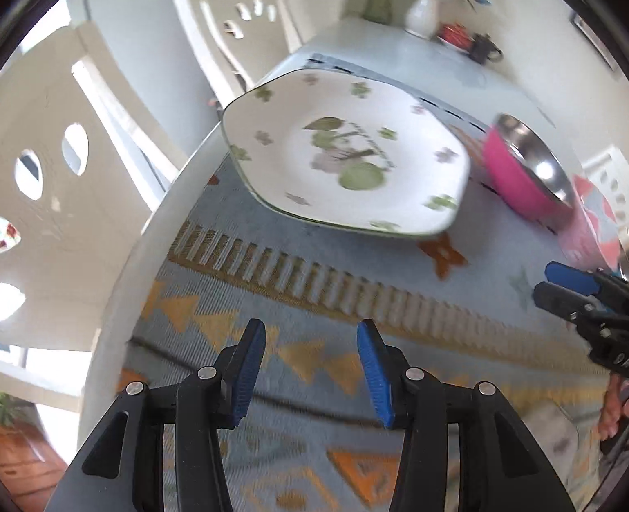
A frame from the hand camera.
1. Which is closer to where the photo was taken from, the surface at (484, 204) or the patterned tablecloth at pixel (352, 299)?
The patterned tablecloth at pixel (352, 299)
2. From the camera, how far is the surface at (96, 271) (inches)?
About 7.5 in
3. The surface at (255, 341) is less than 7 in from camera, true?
Yep
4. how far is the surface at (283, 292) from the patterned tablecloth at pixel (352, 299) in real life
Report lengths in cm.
About 4.0 cm
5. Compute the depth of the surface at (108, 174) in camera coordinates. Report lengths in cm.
About 18.6 cm
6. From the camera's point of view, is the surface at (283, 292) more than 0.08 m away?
Yep
